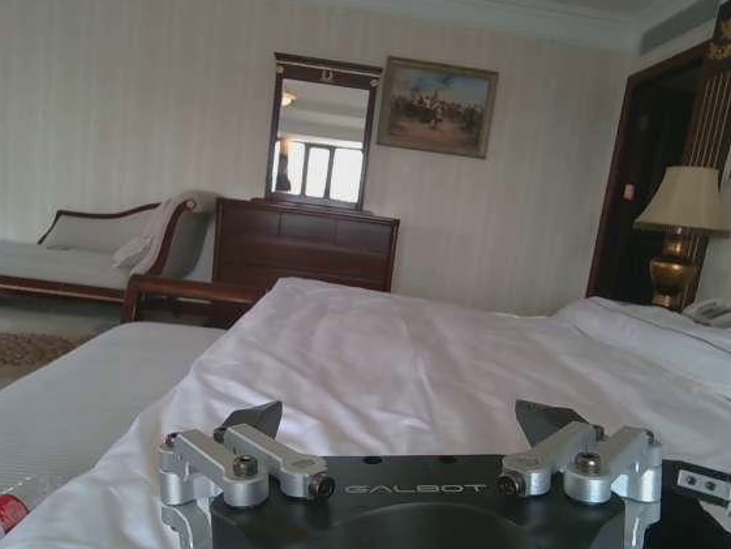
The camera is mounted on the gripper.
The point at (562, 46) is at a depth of 370.4 centimeters.
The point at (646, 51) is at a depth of 354.0 centimeters.
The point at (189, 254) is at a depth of 331.6 centimeters.
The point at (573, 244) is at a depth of 388.6 centimeters.
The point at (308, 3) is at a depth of 358.3 centimeters.
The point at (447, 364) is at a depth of 102.7 centimeters.
